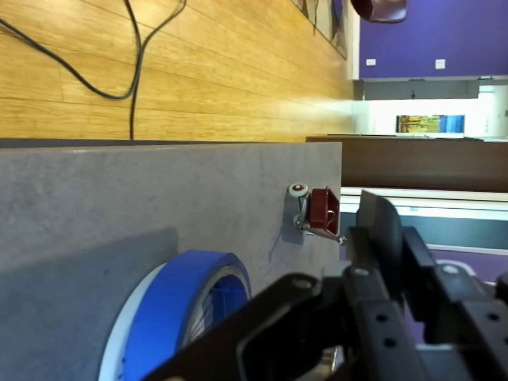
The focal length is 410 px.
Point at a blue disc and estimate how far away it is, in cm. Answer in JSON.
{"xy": [202, 276], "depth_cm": 20.7}
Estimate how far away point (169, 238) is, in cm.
23.0
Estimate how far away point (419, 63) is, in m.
5.04
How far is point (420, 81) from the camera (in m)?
5.27
